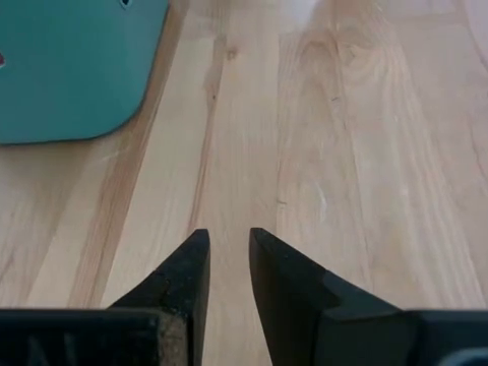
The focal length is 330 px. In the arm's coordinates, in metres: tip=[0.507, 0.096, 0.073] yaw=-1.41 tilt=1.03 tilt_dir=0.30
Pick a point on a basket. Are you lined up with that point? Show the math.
Basket: at (21, 70)
Spot straight below the gripper: (248, 305)
Offset right in the image ≈ -0.110 m
Offset up in the image ≈ 0.113 m
Image right, in the arm's axes = (cos(yaw), sin(yaw)) = (cos(-1.41), sin(-1.41)) = (0.160, -0.987)
Image up, in the arm's axes = (-sin(yaw), cos(yaw)) = (0.987, 0.160)
Move = offset right · image right + offset up · image up = -0.110 · (0.160, -0.987) + 0.113 · (0.987, 0.160) = (0.094, 0.127) m
Target = tip + move = (0.507, 0.096) + (0.094, 0.127) = (0.601, 0.223) m
Distance to move = √(0.094² + 0.127²) = 0.158 m
Lined up (within 0.02 m)? 0.158 ≥ 0.02, so no
